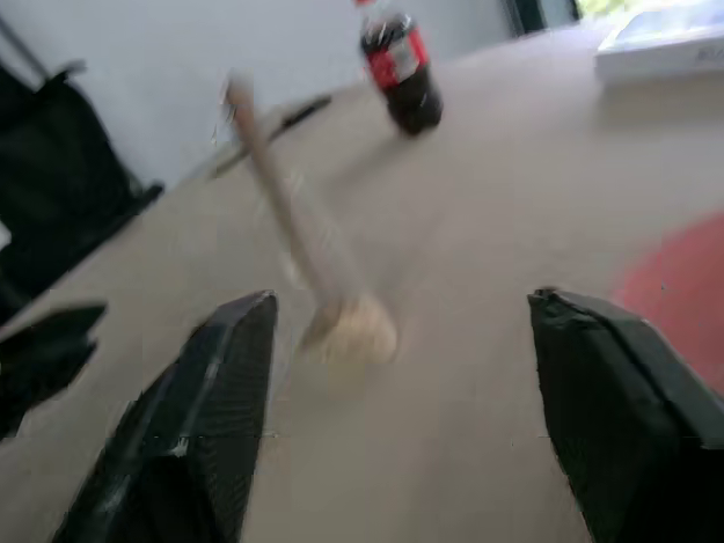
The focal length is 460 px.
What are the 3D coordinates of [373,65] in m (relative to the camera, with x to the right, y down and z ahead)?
(0.012, -0.207, 0.457)

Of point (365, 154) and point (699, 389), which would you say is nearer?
point (699, 389)

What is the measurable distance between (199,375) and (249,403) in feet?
0.05

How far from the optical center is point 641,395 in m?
0.06

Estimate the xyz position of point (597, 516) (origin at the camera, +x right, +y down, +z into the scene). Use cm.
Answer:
(3.5, 3.7, 6.8)

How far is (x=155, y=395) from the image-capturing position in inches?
2.52

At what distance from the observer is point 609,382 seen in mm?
66

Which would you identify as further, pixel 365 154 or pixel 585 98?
pixel 365 154

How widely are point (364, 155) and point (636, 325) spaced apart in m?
0.50

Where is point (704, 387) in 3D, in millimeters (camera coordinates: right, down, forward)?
(48, 16, 63)

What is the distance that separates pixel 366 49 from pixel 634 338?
44.6 centimetres

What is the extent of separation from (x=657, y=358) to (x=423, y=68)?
0.46 metres

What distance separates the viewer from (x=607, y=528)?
66 millimetres

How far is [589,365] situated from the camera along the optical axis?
0.07 meters

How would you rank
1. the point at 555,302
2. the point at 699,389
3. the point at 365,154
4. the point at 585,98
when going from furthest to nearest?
1. the point at 365,154
2. the point at 585,98
3. the point at 555,302
4. the point at 699,389

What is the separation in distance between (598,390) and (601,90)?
0.41 meters

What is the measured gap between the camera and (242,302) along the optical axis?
0.09 meters

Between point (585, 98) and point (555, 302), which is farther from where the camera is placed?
point (585, 98)

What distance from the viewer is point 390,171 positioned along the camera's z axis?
48.7 centimetres

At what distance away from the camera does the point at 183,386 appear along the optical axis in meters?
0.06

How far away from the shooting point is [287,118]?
859mm

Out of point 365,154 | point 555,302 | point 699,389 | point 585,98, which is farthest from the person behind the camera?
point 365,154

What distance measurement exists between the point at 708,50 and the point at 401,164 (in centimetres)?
26.6
